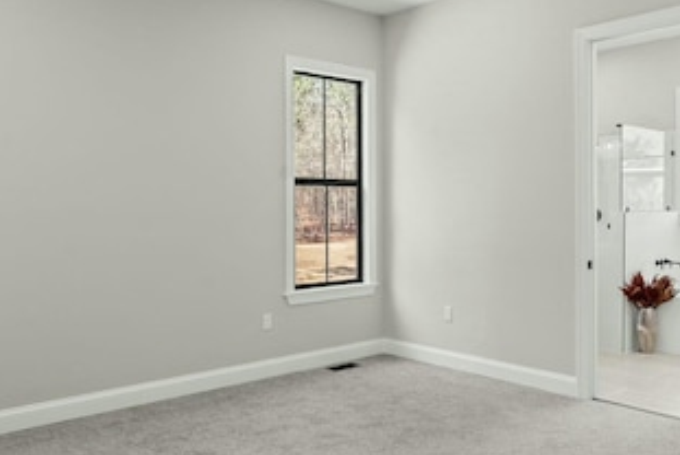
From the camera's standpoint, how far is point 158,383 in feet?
14.9

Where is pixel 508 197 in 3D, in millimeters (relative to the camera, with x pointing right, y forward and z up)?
(1202, 4932, 213)

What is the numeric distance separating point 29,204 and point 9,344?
2.57 feet

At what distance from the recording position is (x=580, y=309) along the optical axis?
451cm

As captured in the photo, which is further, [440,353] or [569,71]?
[440,353]

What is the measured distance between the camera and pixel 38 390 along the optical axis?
13.4 feet

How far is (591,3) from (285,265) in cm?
277

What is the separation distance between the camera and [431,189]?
5.48m

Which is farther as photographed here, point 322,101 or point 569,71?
point 322,101

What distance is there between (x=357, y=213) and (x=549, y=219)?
5.70ft

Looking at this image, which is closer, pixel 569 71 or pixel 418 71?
pixel 569 71

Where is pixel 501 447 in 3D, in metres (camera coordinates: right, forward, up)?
(0.85, 3.64, -1.14)

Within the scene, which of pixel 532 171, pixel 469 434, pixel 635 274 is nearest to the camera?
pixel 469 434

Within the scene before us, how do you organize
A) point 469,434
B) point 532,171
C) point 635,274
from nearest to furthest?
1. point 469,434
2. point 532,171
3. point 635,274

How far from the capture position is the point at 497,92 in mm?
4969

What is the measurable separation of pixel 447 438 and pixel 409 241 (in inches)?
85.0

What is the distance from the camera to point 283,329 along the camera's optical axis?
5.24m

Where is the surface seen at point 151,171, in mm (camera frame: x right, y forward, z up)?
(-1195, 4530, 360)

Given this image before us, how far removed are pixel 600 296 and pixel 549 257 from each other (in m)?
1.57

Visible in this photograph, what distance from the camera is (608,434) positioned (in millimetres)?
3823

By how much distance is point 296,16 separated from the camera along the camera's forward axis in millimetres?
5292

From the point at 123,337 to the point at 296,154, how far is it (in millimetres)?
1885

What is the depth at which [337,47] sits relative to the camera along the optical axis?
556 cm
